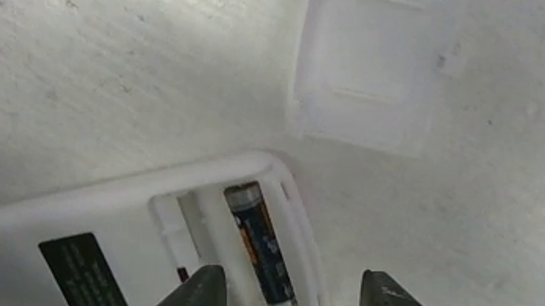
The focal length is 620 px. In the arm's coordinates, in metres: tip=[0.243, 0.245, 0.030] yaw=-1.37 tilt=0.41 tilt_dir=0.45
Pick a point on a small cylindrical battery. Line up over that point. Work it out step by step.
Small cylindrical battery: pixel (244, 199)
Going straight down, the gripper lands at: (297, 250)
Offset right in the image ≈ -0.013 m
Offset up in the image ≈ 0.014 m
Image right, in the arm's axes = (cos(yaw), sin(yaw)) = (cos(-1.37), sin(-1.37)) = (0.199, -0.980)
Image up, in the arm's axes = (-sin(yaw), cos(yaw)) = (0.980, 0.199)
Move = offset right × image right + offset up × image up = -0.013 × (0.199, -0.980) + 0.014 × (0.980, 0.199) = (0.011, 0.016) m
Target = tip + move = (0.243, 0.245) + (0.011, 0.016) = (0.254, 0.261) m
Length of the move = √(0.011² + 0.016²) = 0.019 m
Lined up already (within 0.02 m)? 0.019 < 0.02, so yes
